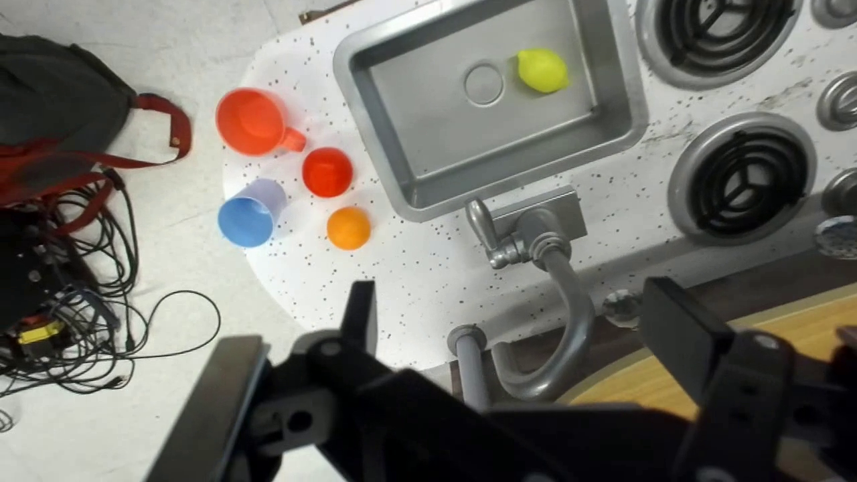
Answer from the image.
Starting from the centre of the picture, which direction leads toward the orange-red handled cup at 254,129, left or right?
Left.
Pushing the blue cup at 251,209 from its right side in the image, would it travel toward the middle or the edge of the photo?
The edge.
